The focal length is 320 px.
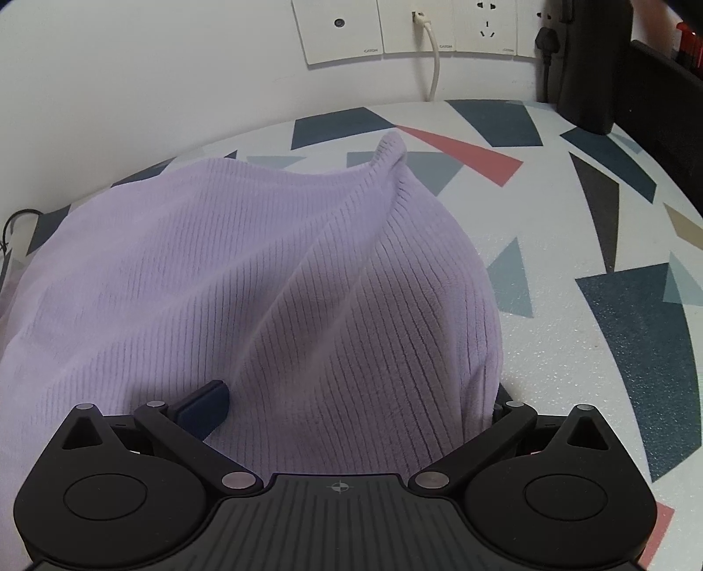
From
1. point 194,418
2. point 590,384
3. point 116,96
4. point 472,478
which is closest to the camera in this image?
point 472,478

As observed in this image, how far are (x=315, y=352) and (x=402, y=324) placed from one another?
3.7 cm

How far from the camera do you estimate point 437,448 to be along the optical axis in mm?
100

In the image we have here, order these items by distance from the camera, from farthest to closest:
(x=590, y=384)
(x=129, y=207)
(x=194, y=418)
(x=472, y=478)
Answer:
(x=129, y=207) → (x=590, y=384) → (x=194, y=418) → (x=472, y=478)

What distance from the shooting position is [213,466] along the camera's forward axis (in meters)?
0.063

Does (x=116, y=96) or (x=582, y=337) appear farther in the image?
(x=116, y=96)

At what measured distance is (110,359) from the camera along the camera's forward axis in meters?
0.129

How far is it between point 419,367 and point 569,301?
13.2cm

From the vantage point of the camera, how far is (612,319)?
6.25 inches

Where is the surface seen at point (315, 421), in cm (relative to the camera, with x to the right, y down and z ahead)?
(-0.8, 4.3, 12.2)

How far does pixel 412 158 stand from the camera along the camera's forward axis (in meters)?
0.263

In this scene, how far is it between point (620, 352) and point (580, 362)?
35 millimetres

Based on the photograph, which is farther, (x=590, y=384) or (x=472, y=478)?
(x=590, y=384)

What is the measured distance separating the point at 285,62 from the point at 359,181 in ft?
0.697

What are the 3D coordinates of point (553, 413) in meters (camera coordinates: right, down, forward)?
(0.111, 0.054, 0.139)

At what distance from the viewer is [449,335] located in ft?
0.372

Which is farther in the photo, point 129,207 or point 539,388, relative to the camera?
point 129,207

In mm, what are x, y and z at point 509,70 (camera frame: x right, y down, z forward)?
(212, -293, 289)

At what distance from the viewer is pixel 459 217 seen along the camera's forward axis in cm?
21.9

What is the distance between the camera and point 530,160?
0.811 feet

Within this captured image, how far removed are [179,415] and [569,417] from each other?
120 mm

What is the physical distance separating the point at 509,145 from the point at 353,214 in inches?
8.38

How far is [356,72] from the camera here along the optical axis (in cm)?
29.6
